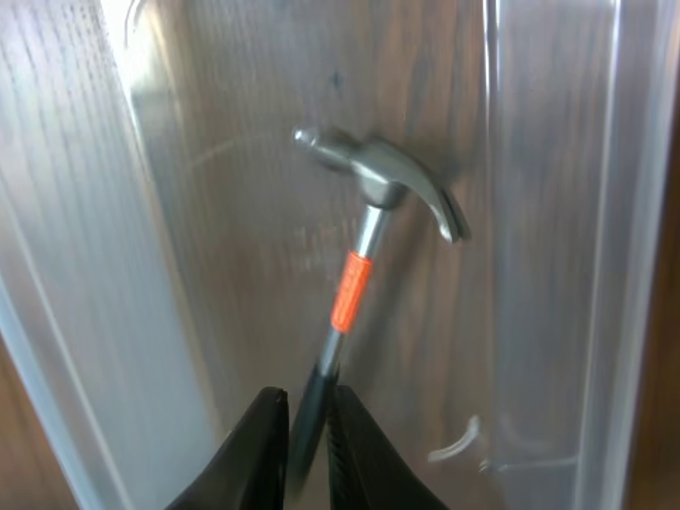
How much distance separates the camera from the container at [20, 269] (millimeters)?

236 mm

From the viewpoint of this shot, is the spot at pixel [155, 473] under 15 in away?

yes

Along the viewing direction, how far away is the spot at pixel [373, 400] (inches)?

10.5 in

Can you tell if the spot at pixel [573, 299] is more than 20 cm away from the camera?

yes

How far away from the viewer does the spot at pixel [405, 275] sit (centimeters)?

23.7 cm

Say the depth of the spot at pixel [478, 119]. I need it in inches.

8.2 in

